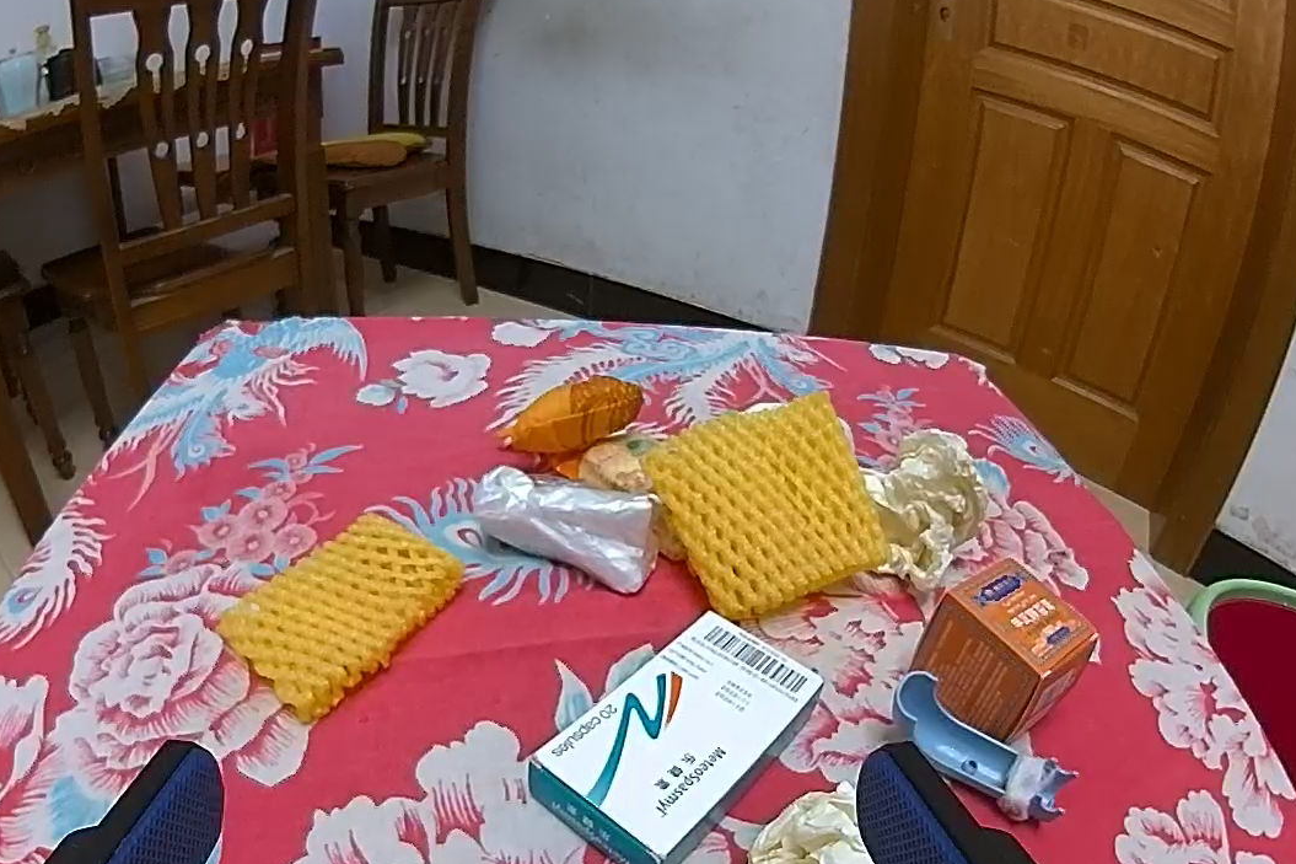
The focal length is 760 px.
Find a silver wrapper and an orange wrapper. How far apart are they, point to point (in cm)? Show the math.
Silver wrapper: at (565, 525), depth ≈ 29.3 cm
Orange wrapper: at (577, 414), depth ≈ 32.8 cm
Offset across the image ≈ 4.9 cm
Depth offset = 32.8 − 29.3 = 3.5 cm
Distance = √(offset across the image² + depth offset²) = √(4.9² + 3.5²) = 6.0 cm
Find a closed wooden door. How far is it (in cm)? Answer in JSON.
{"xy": [1081, 58], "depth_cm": 101.2}
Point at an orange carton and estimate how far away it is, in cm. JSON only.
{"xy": [1007, 648], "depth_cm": 21.2}
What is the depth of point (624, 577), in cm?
29.1
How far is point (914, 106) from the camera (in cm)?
129.6
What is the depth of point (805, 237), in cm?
146.7
